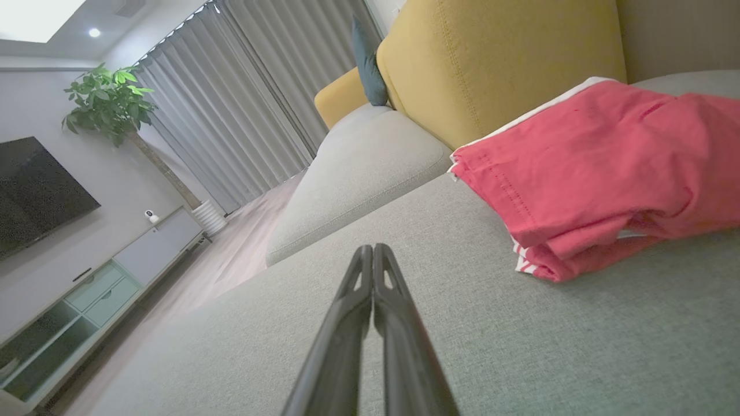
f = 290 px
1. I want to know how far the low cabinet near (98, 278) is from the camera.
Approximately 76.0 inches
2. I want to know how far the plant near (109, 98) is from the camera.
Approximately 103.1 inches
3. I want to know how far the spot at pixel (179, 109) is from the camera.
Approximately 137.9 inches
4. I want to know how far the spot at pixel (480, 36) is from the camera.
Approximately 18.3 inches
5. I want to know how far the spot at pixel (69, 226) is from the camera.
Approximately 84.4 inches
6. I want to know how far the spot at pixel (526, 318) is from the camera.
Approximately 7.4 inches
